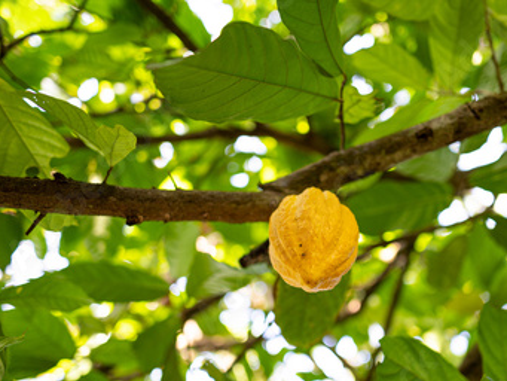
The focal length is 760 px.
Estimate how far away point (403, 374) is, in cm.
79.4
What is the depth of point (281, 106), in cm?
77.8
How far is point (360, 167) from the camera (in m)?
0.789
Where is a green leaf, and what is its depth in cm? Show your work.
Pixel: (246, 79)
Opposite edges: (155, 78), (335, 81)
Size in the image = √((335 - 155)² + (81 - 78)²) = 180 px
Physical size ≈ 17.6 cm
Distance = focal length × physical size / size in the image = 760 × 17.6 / 180 = 74.3 cm
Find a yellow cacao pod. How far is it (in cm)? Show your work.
Pixel: (312, 240)
Opposite edges: (312, 188), (312, 290)
Size in the image = 290 - 188 = 102 px
Physical size ≈ 10.0 cm
Distance = focal length × physical size / size in the image = 760 × 10.0 / 102 = 74.5 cm
